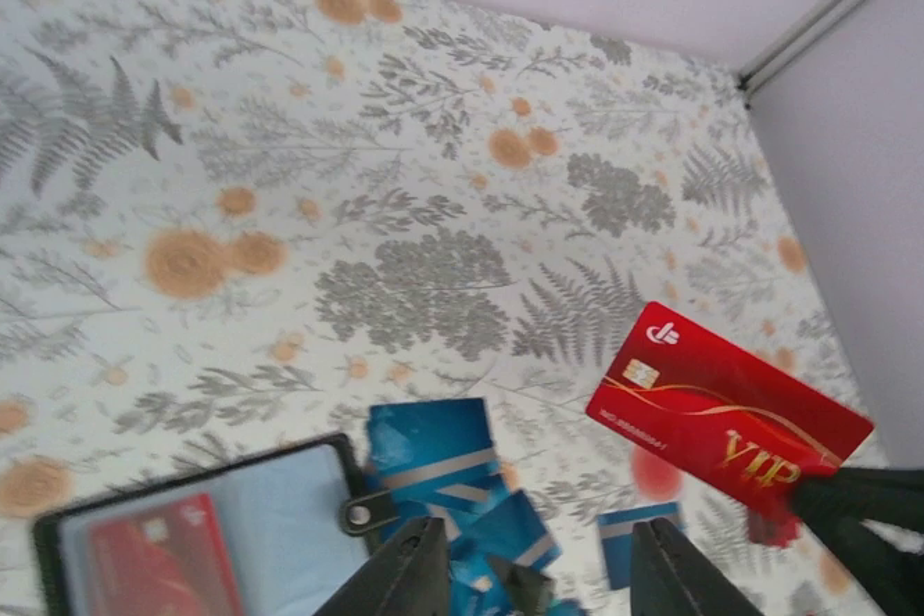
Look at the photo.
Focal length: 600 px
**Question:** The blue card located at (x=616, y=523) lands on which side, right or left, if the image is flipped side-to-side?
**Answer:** left

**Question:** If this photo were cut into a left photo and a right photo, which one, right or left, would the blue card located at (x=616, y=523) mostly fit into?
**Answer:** right

